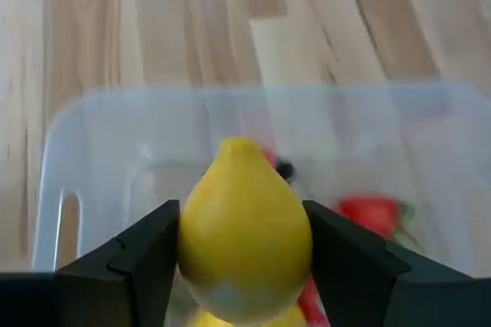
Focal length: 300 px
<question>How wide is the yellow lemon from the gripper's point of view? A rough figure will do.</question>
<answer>Around 4 cm.</answer>
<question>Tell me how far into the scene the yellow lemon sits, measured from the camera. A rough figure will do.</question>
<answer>Around 8 cm.</answer>
